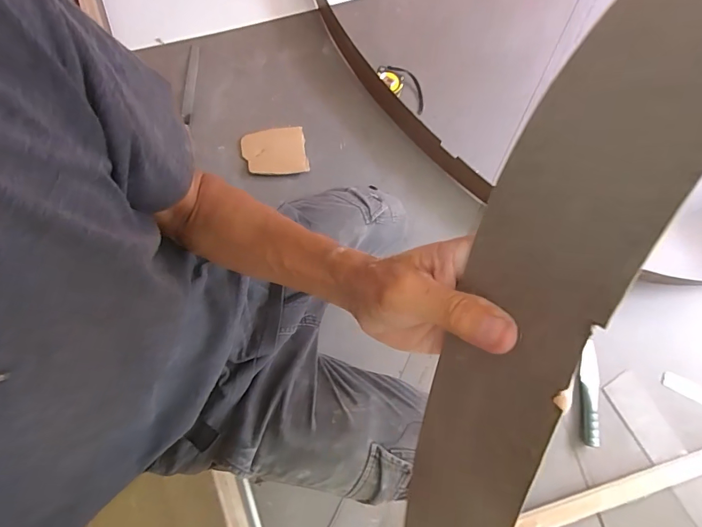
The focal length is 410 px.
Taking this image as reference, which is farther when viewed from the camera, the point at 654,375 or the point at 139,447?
the point at 654,375

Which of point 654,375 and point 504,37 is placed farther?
point 504,37

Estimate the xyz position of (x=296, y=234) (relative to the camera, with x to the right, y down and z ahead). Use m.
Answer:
(-0.044, -0.023, 0.325)

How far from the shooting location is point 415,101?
3.109 feet

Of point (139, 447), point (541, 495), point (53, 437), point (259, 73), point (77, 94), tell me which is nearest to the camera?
point (77, 94)

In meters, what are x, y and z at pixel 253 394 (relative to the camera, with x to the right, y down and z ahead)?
(-0.121, 0.163, 0.509)

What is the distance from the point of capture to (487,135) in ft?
3.09

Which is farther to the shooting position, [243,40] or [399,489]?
[243,40]

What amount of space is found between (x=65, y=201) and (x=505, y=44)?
3.519ft

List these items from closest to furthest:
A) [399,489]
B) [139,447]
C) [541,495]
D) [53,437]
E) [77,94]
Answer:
[77,94] < [53,437] < [139,447] < [399,489] < [541,495]

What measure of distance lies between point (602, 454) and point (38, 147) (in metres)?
1.02

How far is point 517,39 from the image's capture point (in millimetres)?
1000

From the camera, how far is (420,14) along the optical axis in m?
1.00

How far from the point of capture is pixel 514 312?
193mm

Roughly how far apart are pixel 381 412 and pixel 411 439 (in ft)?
0.16

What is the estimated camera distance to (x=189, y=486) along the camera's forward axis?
3.959 feet

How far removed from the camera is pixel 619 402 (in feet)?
2.85

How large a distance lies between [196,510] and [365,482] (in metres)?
0.91

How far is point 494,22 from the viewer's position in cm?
101.5

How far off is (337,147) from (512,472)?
80.8 cm

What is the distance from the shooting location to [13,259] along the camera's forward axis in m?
0.18

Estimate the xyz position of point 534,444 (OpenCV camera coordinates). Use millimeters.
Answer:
(82, 81, 187)

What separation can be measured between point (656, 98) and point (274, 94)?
2.816 ft
